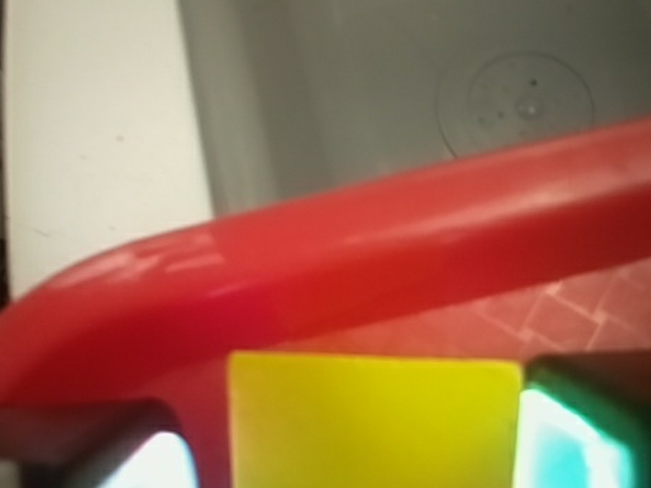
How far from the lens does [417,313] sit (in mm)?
70

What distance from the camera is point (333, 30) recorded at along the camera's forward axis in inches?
6.21

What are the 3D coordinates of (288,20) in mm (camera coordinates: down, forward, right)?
(-73, 152, -12)

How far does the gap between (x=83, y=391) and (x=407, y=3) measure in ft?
0.50

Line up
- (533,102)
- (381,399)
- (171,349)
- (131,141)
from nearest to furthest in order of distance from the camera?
(381,399) < (171,349) < (131,141) < (533,102)

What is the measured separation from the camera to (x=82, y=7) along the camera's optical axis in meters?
0.11

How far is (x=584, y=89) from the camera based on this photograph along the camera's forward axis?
144 millimetres

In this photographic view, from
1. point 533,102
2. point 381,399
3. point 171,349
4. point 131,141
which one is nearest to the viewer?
point 381,399

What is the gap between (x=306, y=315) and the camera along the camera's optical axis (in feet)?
0.22

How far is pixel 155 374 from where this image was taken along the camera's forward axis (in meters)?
0.07

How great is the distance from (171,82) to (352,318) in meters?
0.07

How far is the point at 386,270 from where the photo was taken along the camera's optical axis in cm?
6.3

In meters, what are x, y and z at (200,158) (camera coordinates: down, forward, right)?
(-0.017, 0.094, -0.025)

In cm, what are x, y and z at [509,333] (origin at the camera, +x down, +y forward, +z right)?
(1.3, 6.7, 2.7)

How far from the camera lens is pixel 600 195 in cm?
5.9

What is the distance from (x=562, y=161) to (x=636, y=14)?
130mm

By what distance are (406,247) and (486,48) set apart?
11.9 centimetres

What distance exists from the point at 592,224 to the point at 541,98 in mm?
100

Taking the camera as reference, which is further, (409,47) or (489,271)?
(409,47)

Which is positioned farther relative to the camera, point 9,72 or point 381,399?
point 9,72

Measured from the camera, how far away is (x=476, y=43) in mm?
152

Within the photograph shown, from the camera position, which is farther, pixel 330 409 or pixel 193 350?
pixel 193 350
